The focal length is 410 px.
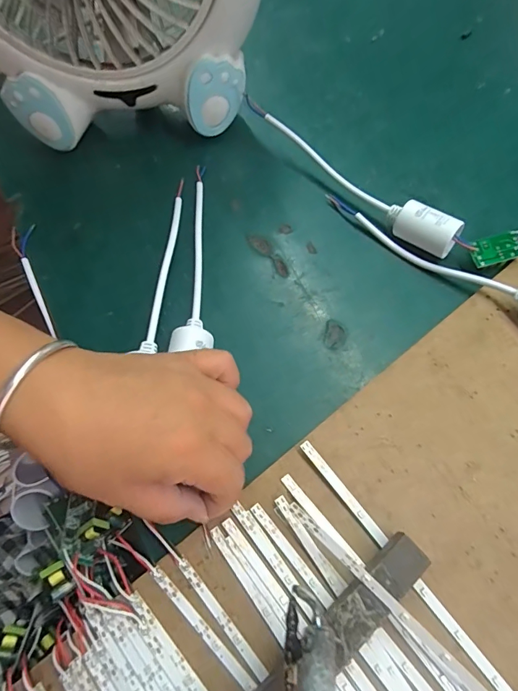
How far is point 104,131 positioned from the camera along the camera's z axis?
394 mm

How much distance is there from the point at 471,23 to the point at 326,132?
0.710 ft

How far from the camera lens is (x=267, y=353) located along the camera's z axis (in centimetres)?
28.9

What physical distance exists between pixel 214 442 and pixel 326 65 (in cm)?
38.9

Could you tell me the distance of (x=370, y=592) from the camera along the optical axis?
0.21m

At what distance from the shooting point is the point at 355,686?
204mm

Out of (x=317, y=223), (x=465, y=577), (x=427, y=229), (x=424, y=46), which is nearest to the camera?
(x=465, y=577)

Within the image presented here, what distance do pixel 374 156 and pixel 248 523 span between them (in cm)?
30.9

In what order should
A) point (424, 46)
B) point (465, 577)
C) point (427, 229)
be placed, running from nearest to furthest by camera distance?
1. point (465, 577)
2. point (427, 229)
3. point (424, 46)

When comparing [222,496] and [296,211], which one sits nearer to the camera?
[222,496]

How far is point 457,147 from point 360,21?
18.9 cm

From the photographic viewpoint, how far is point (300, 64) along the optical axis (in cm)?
40.7

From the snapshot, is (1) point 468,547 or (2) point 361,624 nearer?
(2) point 361,624

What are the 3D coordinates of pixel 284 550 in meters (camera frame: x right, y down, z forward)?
(0.014, 0.117, 0.231)

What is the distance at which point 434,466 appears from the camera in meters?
0.25

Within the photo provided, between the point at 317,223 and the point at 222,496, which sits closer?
the point at 222,496

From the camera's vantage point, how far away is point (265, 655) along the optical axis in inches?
8.36

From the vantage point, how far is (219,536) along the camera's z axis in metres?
0.24

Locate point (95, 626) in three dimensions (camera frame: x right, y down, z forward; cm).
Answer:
(-8.8, 15.2, 22.2)

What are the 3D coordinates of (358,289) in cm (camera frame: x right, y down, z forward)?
(7.4, -4.1, 30.5)

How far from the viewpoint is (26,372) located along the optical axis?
18.8 centimetres

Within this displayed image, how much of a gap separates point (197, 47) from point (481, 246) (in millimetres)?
260

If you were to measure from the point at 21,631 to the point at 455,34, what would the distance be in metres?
0.60
